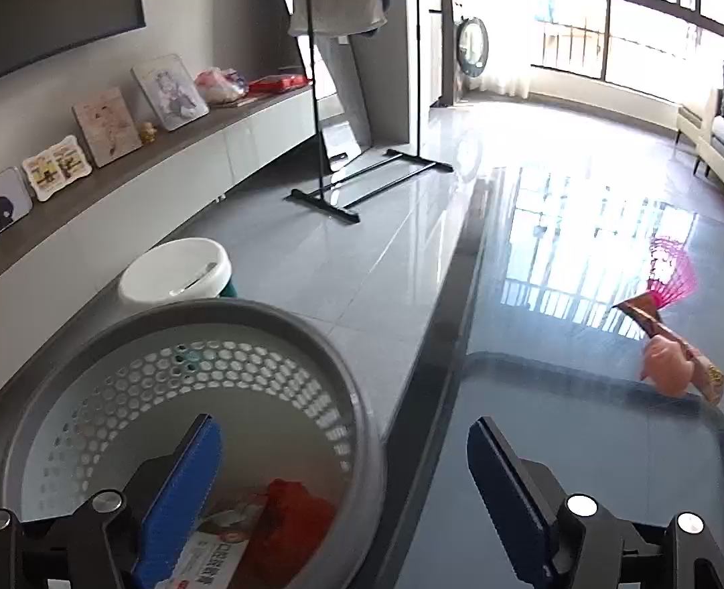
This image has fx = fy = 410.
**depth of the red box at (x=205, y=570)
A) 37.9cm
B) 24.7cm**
B)

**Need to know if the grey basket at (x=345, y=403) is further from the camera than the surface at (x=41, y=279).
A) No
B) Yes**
A)

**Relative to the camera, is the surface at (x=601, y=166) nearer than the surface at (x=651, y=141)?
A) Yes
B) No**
A)

